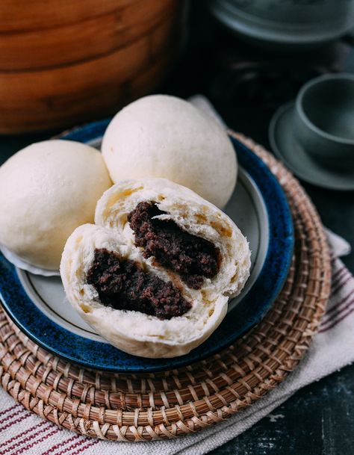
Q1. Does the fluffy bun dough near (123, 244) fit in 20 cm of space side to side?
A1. Yes.

